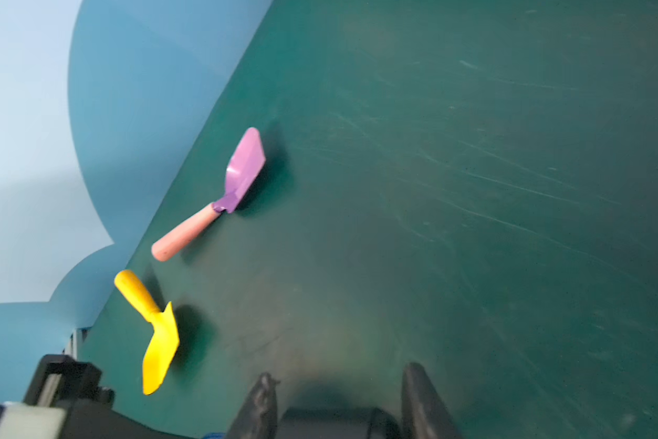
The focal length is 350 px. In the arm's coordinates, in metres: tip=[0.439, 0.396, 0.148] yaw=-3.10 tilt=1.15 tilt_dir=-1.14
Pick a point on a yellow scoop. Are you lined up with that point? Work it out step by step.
Yellow scoop: at (160, 350)
Going straight down, the gripper lands at: (493, 395)
Error right in the picture ~ -0.339 m
Error up in the picture ~ 0.047 m
Picture right, in the arm's axes = (cos(yaw), sin(yaw)) = (cos(-3.10), sin(-3.10)) = (-0.999, -0.042)
Picture up, in the arm's axes = (-sin(yaw), cos(yaw)) = (0.042, -0.999)
Move = error right * picture right + error up * picture up = -0.339 * (-0.999, -0.042) + 0.047 * (0.042, -0.999) = (0.341, -0.033) m
Goal = tip + move = (0.439, 0.396) + (0.341, -0.033) = (0.780, 0.363) m
Length of the move = sqrt(0.341**2 + (-0.033)**2) = 0.343 m
Lined up (within 0.02 m)? 0.343 >= 0.02, so no
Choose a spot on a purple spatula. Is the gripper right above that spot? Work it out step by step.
Purple spatula: at (244, 166)
Going straight down, the gripper lands at: (493, 395)
Error right in the picture ~ -0.214 m
Error up in the picture ~ 0.213 m
Picture right, in the arm's axes = (cos(yaw), sin(yaw)) = (cos(-3.10), sin(-3.10)) = (-0.999, -0.042)
Picture up, in the arm's axes = (-sin(yaw), cos(yaw)) = (0.042, -0.999)
Move = error right * picture right + error up * picture up = -0.214 * (-0.999, -0.042) + 0.213 * (0.042, -0.999) = (0.223, -0.204) m
Goal = tip + move = (0.439, 0.396) + (0.223, -0.204) = (0.662, 0.192) m
Length of the move = sqrt(0.223**2 + (-0.204)**2) = 0.302 m
Lined up (within 0.02 m)? 0.302 >= 0.02, so no
